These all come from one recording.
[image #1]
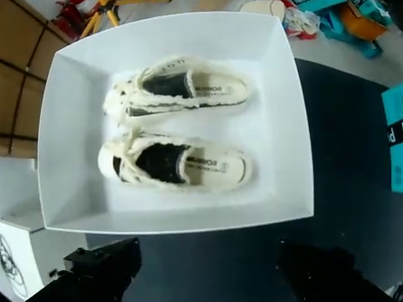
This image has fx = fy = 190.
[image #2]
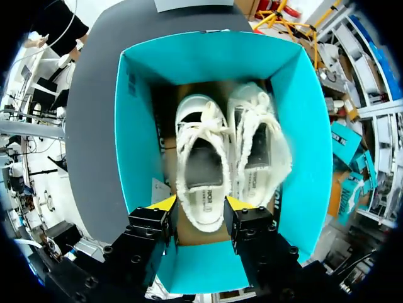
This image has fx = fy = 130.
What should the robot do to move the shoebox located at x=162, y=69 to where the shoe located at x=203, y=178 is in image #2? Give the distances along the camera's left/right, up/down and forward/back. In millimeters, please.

right 70 mm, down 179 mm, forward 7 mm

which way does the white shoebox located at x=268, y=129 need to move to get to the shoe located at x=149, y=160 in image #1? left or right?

left

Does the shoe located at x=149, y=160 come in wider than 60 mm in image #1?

yes

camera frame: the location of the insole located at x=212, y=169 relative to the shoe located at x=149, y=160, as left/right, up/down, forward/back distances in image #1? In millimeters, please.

right 96 mm, down 13 mm, forward 31 mm

